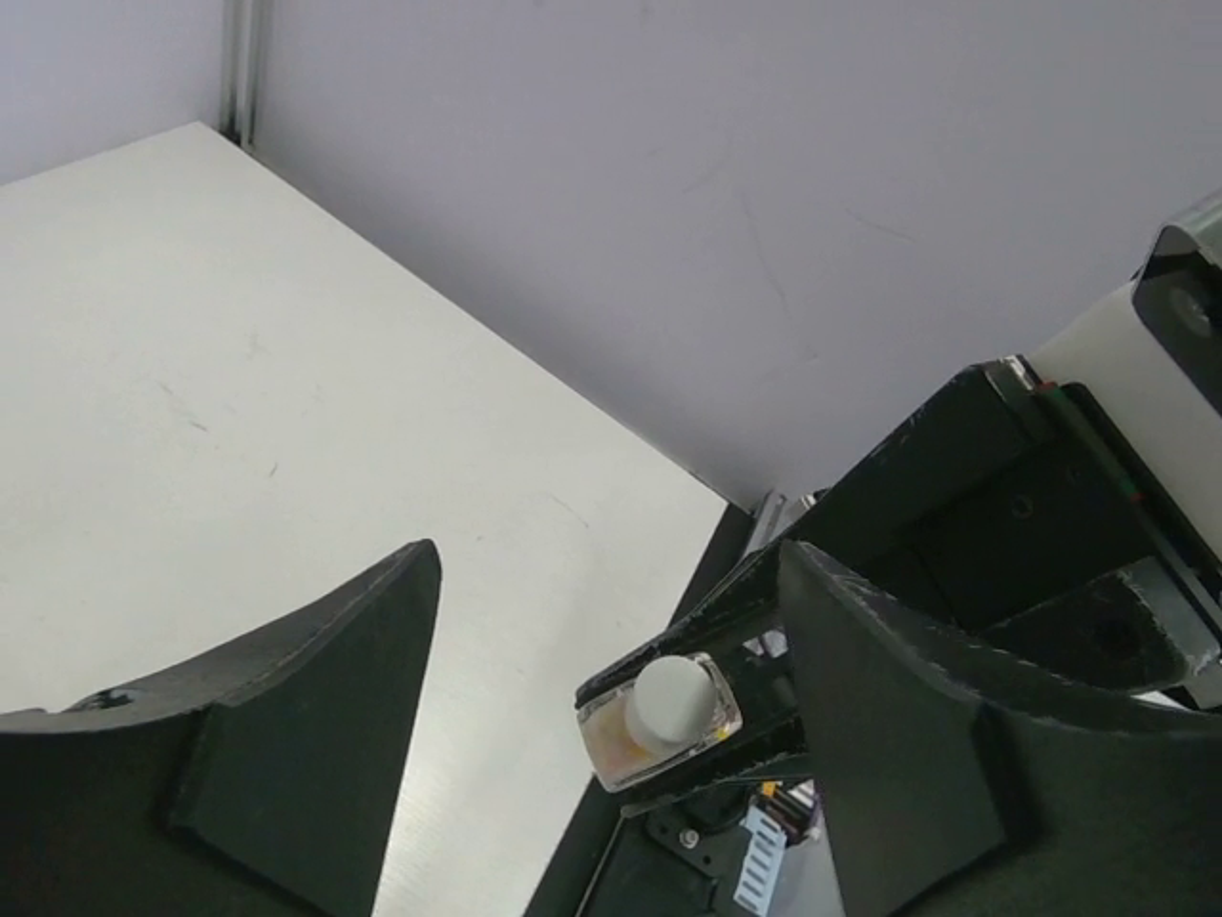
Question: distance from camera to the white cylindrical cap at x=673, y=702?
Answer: roughly 15.9 cm

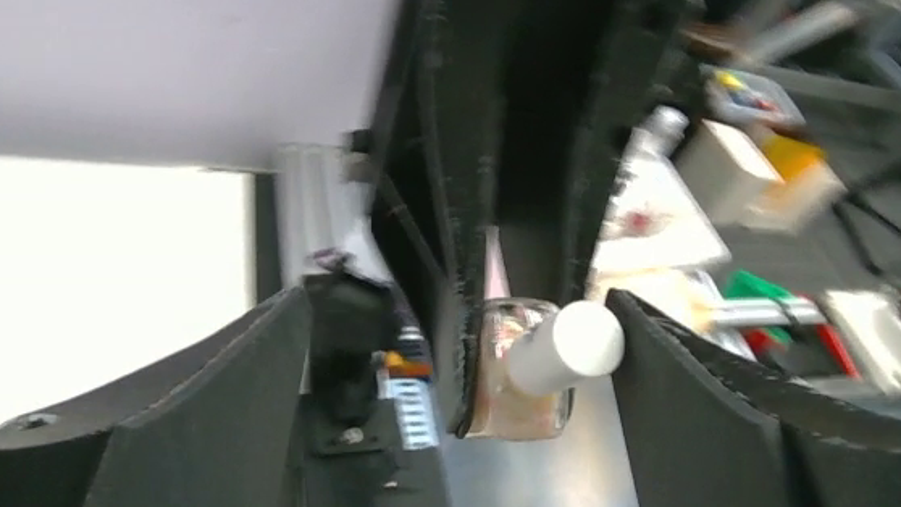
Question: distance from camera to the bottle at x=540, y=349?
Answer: roughly 14.4 cm

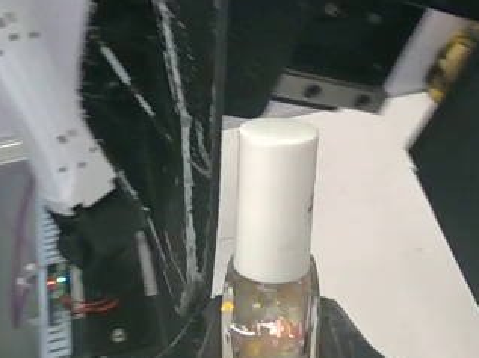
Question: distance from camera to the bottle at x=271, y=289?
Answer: roughly 11.7 cm

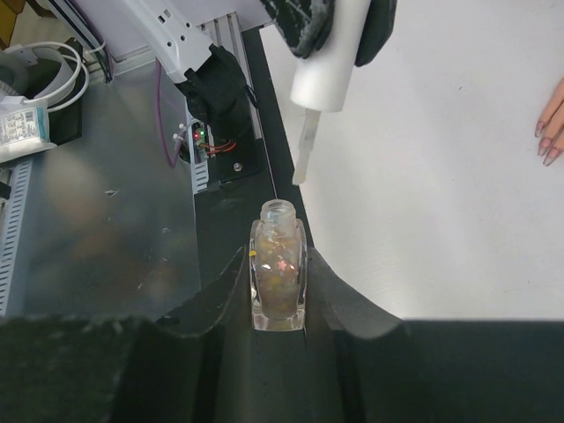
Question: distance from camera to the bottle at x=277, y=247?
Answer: roughly 11.9 cm

